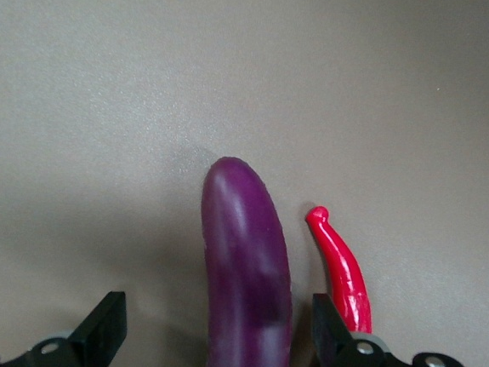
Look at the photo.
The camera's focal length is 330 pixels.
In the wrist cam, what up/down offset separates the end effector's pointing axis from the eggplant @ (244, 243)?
A correction of 3.5 cm up.

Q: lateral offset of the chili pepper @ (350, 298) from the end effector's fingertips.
Just about 7.0 cm to the right.

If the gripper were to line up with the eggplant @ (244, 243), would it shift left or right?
My answer: right.

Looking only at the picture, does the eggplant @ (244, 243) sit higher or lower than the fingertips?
The eggplant @ (244, 243) is higher in the picture.

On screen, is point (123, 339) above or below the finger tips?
In the picture, point (123, 339) is below the finger tips.

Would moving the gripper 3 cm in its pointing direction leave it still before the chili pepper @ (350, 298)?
No

